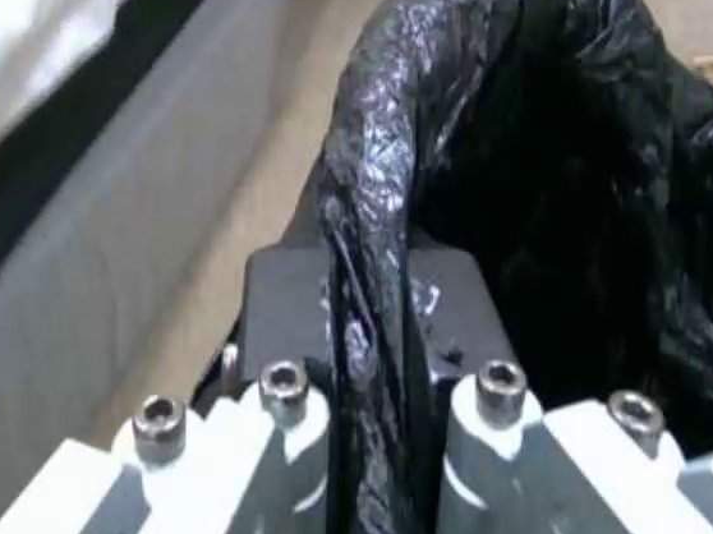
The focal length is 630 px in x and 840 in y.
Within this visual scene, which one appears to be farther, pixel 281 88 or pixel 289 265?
pixel 281 88

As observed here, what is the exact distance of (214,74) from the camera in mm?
733

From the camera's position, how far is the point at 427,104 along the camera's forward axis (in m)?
0.145

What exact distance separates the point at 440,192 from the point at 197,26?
64.6 cm

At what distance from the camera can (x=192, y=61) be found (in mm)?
688

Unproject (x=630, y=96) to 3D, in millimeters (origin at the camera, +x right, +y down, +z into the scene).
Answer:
(76, -36, 181)

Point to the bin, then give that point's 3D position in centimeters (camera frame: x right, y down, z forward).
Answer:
[578, 38], at (6.0, -4.7, 17.6)

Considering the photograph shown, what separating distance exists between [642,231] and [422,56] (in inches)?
3.46

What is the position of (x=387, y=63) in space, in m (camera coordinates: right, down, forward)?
(0.007, -0.035, 0.144)

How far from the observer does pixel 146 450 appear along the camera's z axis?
0.085 metres

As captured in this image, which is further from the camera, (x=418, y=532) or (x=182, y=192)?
(x=182, y=192)

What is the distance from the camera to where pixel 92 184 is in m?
0.534

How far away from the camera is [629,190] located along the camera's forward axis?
19.1 cm

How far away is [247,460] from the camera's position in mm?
80

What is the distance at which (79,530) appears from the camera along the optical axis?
2.82 inches

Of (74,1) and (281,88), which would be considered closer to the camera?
(74,1)

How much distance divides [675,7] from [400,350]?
3.936 ft

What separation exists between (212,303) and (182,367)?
3.04 inches
